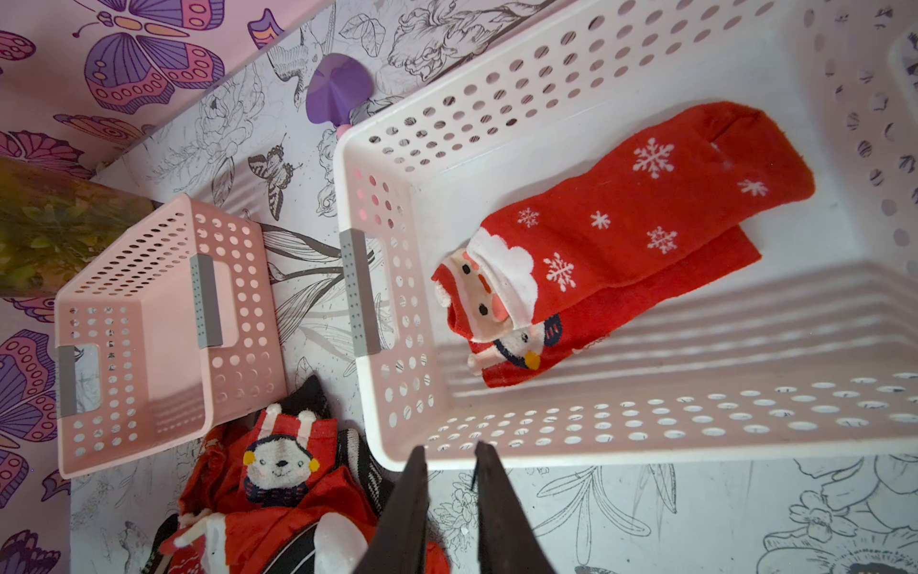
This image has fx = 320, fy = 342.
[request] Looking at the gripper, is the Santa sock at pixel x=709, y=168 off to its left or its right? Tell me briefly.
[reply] Right, as far as I can tell.
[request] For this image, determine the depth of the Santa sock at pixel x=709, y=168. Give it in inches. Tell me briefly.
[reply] About 7.0 inches.
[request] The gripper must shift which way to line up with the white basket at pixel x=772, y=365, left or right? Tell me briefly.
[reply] Right.
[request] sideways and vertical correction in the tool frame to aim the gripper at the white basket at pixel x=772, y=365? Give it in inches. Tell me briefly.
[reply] Shift 7.3 inches right and 1.4 inches down.
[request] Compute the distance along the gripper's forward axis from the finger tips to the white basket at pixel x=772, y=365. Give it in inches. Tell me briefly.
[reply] About 3.3 inches, forward only.
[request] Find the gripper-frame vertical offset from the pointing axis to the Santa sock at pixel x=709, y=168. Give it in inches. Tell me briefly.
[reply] Move 2.4 inches up.
